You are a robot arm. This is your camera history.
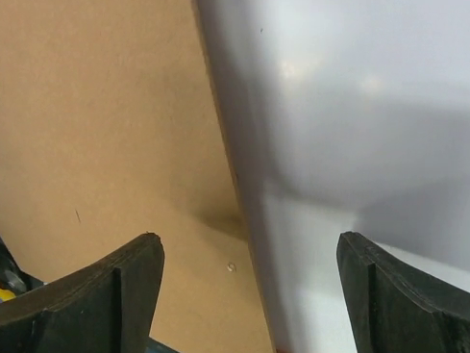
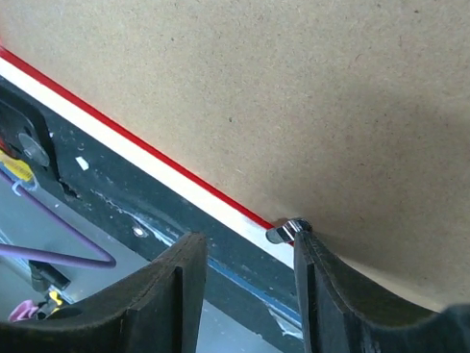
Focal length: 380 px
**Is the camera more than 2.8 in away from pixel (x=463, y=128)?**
yes

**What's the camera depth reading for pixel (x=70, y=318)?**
approx. 2.8 in

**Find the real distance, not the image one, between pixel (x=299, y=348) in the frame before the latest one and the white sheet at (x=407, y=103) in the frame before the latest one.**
approx. 6.5 in

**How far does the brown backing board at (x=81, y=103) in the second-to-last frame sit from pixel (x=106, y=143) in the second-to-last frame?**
approx. 0.9 in

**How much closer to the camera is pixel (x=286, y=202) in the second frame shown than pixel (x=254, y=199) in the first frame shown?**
1.3 in

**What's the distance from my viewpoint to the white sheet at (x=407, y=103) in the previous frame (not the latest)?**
approx. 4.7 in

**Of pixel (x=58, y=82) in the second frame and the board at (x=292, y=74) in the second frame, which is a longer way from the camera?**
pixel (x=58, y=82) in the second frame

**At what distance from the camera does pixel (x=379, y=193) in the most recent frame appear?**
approx. 4.6 in

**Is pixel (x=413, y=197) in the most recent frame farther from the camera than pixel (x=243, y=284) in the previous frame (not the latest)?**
no

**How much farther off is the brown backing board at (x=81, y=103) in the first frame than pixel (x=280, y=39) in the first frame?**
approx. 2.4 in

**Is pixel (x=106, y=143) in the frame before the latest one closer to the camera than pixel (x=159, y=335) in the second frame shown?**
no

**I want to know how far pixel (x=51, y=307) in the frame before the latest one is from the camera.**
approx. 3.1 in

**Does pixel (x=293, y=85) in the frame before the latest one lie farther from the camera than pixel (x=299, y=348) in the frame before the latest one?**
no

